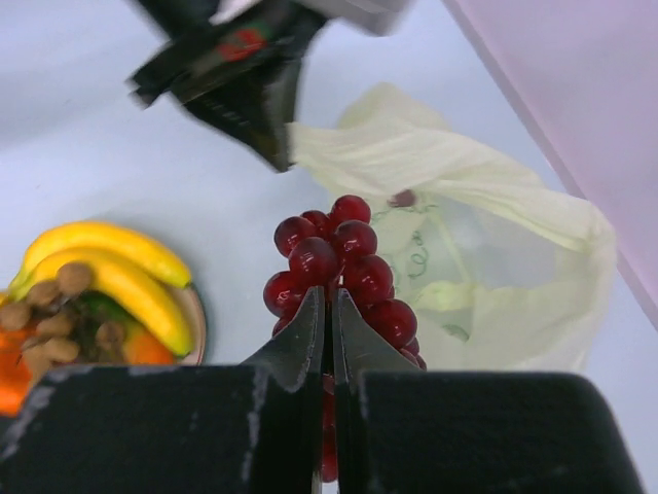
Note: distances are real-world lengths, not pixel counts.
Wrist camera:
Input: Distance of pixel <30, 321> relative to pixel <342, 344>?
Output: roughly 361 mm
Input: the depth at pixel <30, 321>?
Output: roughly 343 mm
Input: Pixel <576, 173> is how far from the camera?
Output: roughly 557 mm
